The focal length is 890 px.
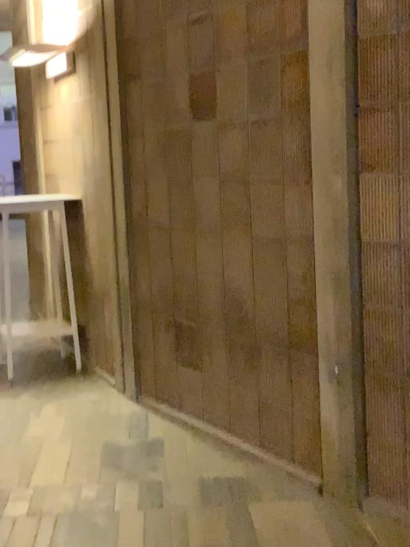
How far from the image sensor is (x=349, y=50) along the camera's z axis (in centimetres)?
335

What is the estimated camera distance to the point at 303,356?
376cm

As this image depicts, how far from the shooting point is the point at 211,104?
415 centimetres

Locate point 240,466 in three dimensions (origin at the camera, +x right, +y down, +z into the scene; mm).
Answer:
(164, 896, 4204)

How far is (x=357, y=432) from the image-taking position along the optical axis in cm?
353

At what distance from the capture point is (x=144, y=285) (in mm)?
4948

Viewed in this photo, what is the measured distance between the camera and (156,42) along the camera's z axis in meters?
4.53

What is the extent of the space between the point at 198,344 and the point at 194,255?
0.45m

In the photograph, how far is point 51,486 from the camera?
398 cm

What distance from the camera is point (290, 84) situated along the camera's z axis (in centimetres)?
363

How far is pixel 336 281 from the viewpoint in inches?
138

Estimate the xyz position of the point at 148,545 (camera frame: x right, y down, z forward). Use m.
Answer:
(-0.21, 1.01, 3.34)

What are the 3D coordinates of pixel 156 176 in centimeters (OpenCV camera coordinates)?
(-25, -51, 466)
